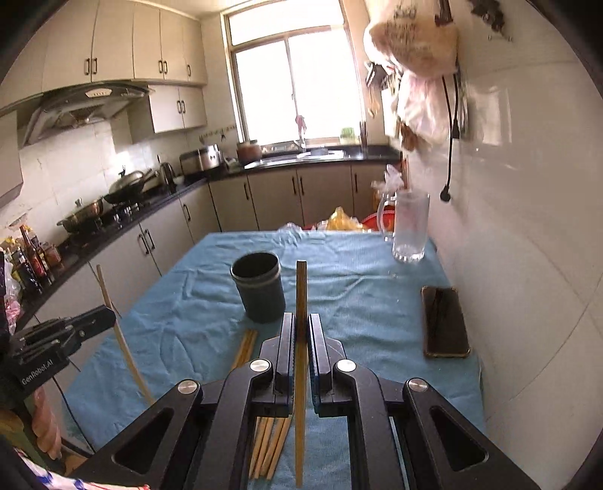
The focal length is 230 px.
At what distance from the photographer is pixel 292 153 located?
6.193 feet

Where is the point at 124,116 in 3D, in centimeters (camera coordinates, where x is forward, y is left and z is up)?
(120.0, 140.2, 116.7)

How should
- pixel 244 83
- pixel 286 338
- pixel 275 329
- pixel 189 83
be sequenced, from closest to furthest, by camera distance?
1. pixel 286 338
2. pixel 275 329
3. pixel 189 83
4. pixel 244 83

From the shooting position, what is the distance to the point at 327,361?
0.273 feet

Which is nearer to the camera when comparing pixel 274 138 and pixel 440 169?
pixel 440 169

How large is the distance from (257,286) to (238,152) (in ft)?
6.037

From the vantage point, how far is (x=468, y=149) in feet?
1.388

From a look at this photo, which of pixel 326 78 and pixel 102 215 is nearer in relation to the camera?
pixel 102 215

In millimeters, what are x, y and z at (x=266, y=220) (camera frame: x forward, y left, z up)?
(1747, 236, 305)

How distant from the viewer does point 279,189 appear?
1587 millimetres

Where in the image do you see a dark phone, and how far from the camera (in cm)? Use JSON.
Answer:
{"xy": [445, 322], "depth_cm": 31.9}

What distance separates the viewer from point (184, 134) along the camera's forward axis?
195.1cm

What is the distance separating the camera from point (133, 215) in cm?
109.9

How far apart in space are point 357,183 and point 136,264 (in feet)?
4.714

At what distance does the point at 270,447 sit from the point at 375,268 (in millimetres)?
403

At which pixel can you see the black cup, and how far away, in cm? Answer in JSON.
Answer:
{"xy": [260, 290], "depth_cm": 35.8}

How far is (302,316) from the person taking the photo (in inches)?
4.51

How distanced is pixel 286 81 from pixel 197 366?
2.244m

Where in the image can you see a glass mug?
(408, 225)

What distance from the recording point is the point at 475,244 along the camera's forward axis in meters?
0.454
